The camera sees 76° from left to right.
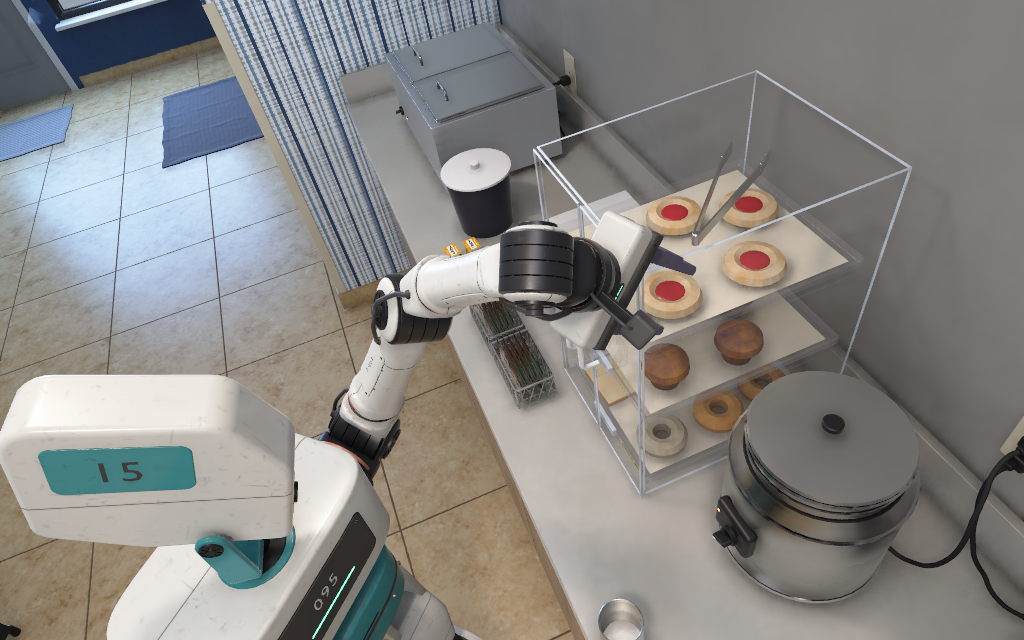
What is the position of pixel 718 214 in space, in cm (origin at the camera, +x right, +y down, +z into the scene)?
(25.7, -13.1, 81.9)

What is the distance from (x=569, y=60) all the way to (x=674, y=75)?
1.951 ft

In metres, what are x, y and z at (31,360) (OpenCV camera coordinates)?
(-2.246, 0.189, 3.081)

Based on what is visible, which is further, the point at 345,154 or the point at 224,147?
the point at 224,147

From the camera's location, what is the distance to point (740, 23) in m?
1.148

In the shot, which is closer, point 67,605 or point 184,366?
point 67,605

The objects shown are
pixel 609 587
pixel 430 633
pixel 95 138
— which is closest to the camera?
pixel 609 587

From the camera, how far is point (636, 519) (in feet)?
3.782

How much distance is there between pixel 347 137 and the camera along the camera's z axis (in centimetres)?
248.8

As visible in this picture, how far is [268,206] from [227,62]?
7.269ft

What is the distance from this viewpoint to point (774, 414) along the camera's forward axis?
92.6 centimetres

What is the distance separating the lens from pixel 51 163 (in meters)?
4.431

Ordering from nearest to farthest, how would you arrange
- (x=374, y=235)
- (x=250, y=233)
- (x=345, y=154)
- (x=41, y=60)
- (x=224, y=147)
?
(x=345, y=154), (x=374, y=235), (x=250, y=233), (x=224, y=147), (x=41, y=60)

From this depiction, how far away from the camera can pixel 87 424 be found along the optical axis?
22.93 inches

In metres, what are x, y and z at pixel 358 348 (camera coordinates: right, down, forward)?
(-0.656, 0.122, 2.820)

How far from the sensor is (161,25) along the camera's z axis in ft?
16.956

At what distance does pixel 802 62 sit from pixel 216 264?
10.060 feet

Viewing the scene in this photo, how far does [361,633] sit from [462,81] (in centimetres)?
145.2

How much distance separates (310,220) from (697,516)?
203.1 cm

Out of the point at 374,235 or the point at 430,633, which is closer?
the point at 430,633

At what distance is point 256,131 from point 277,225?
3.685 ft

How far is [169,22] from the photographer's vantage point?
5175 mm

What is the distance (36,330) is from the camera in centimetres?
322.9
